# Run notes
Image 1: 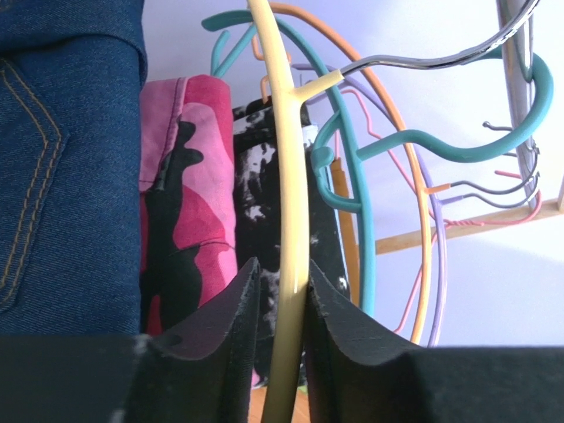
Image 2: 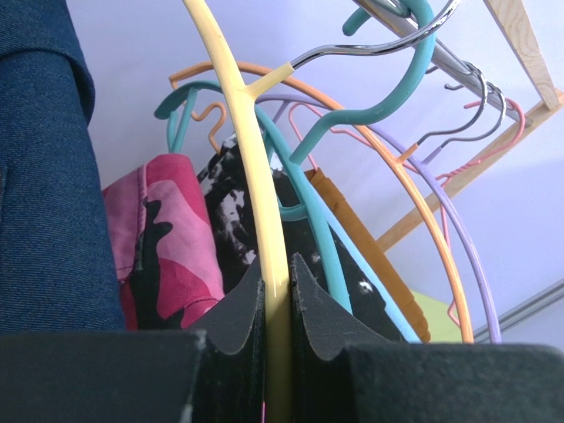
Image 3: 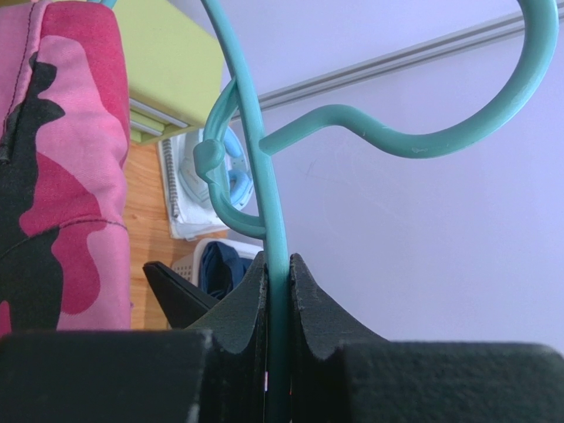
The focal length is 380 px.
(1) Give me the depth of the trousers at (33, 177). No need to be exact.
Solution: 188mm
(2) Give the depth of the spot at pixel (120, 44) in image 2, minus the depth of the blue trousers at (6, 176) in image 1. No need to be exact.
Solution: 320mm
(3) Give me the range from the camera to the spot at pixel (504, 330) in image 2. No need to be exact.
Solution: 1038mm
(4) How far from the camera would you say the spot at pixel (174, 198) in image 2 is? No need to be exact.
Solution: 273mm
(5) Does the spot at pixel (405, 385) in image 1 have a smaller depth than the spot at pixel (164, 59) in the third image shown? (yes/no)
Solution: yes
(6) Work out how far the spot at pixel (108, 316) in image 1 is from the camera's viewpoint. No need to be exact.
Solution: 161mm
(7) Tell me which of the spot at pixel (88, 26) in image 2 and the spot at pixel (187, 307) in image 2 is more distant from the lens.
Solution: the spot at pixel (88, 26) in image 2
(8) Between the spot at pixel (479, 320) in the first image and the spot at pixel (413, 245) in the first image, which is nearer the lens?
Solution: the spot at pixel (413, 245) in the first image
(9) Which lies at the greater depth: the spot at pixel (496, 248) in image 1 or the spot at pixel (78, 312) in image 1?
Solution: the spot at pixel (496, 248) in image 1
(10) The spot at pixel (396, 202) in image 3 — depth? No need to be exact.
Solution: 767mm
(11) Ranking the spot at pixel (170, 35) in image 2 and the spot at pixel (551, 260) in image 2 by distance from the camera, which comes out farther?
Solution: the spot at pixel (551, 260) in image 2
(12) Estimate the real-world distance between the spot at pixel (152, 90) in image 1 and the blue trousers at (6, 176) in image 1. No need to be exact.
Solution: 138mm
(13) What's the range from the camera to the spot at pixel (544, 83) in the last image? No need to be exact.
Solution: 667mm
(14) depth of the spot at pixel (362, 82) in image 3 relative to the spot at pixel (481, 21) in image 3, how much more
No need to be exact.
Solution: 147mm
